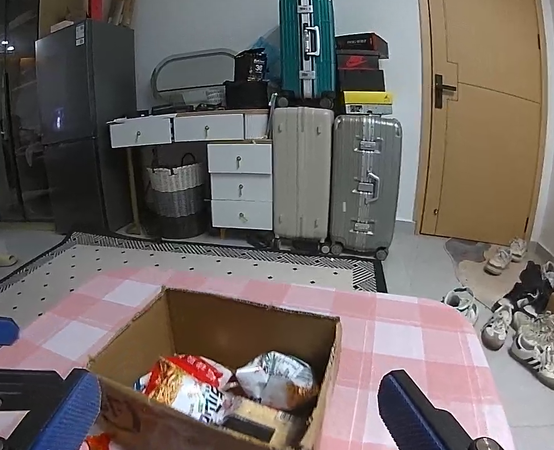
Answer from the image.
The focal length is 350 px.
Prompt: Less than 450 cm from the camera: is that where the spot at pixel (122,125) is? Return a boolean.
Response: true

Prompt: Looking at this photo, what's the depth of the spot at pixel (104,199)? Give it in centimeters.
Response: about 197.5 cm

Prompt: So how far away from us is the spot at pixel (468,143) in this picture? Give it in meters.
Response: about 2.126 m

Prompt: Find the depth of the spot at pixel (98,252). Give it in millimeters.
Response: about 1809 mm

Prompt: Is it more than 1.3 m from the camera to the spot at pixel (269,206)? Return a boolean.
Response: true

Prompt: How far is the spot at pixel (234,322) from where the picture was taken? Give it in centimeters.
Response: about 33.8 cm

